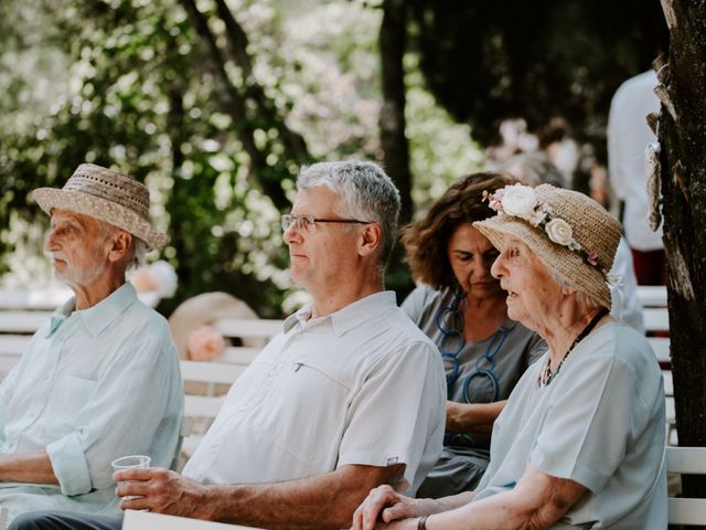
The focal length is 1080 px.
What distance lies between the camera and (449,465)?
3.23 metres

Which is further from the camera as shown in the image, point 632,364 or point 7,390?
point 7,390

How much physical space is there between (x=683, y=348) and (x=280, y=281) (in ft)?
15.7

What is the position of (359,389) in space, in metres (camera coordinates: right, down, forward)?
(0.02, 0.33, 2.89)

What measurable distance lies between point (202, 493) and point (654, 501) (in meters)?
1.11

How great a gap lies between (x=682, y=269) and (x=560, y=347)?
61cm

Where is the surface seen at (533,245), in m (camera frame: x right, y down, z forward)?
(0.42, -0.04, 2.52)

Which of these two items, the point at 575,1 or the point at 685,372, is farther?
the point at 575,1

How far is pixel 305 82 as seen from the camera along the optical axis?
8609 millimetres

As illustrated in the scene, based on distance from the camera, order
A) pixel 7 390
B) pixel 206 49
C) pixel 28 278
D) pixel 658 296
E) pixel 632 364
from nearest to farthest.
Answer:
pixel 632 364 < pixel 7 390 < pixel 658 296 < pixel 206 49 < pixel 28 278

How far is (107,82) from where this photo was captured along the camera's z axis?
724 cm

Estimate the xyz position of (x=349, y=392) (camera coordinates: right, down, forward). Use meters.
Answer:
(-0.01, 0.34, 2.91)

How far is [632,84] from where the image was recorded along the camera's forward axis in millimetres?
5125

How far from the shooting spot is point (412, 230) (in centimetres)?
377

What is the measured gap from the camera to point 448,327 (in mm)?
3568

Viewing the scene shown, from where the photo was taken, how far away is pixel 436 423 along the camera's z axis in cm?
290

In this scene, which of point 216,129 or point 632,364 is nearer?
point 632,364

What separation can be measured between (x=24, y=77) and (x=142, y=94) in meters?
2.44

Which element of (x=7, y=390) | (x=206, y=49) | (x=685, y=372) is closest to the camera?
(x=685, y=372)

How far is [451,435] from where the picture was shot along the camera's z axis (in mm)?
3385

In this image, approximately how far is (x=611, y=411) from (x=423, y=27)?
5665mm

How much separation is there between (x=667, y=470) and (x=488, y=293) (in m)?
0.92

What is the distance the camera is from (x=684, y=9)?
9.46 ft
